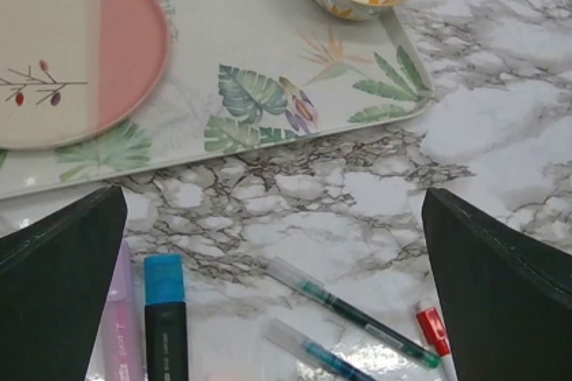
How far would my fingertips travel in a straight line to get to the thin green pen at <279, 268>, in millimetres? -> Roughly 261 mm
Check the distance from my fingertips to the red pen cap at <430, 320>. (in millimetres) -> Roughly 294 mm
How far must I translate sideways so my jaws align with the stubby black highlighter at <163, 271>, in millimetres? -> Left by 84 mm
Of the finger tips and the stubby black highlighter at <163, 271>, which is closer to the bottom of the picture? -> The stubby black highlighter at <163, 271>
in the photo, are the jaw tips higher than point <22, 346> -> Yes
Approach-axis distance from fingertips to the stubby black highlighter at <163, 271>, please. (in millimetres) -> Roughly 82 mm
